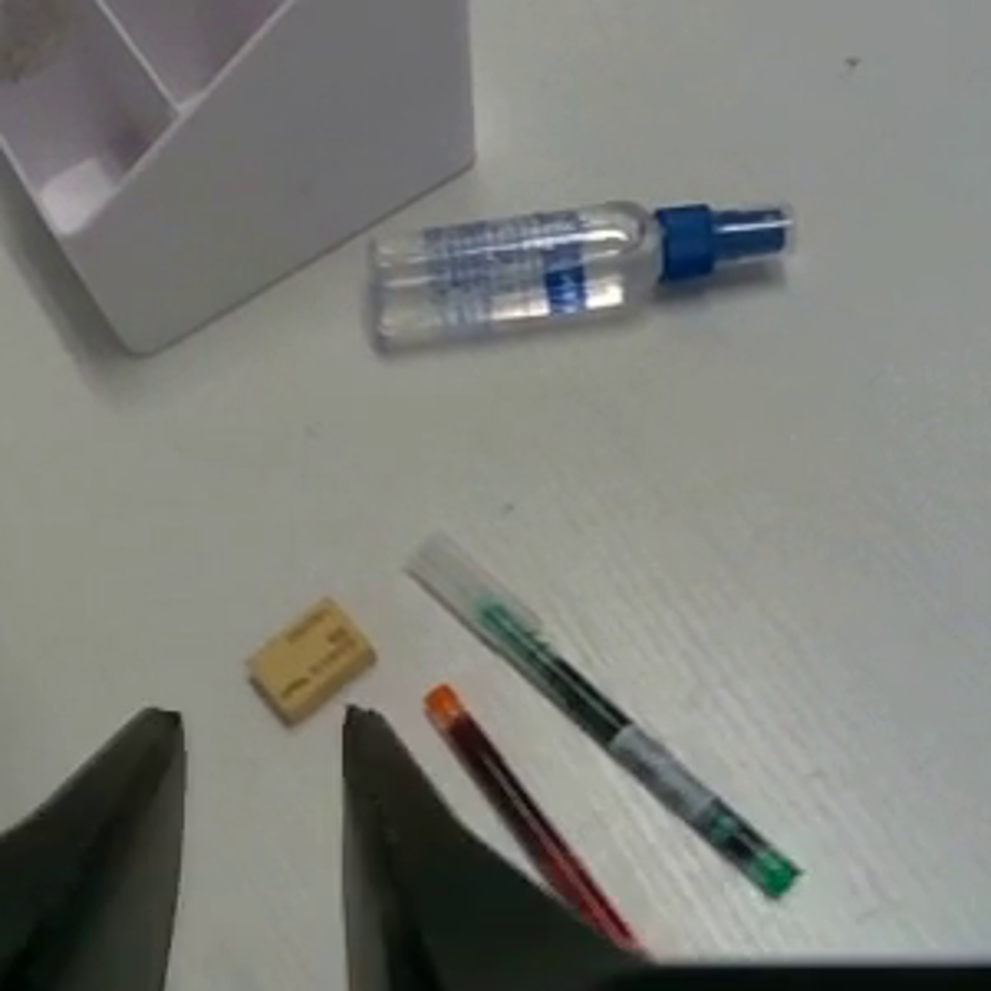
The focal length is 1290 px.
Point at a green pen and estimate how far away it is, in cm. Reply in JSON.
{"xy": [495, 614], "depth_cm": 38.0}
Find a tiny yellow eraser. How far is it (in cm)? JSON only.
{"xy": [321, 653], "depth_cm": 38.0}
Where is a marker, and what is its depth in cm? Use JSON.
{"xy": [472, 745], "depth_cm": 36.5}
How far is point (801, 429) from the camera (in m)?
0.389
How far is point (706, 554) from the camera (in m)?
0.379
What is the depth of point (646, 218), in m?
0.401
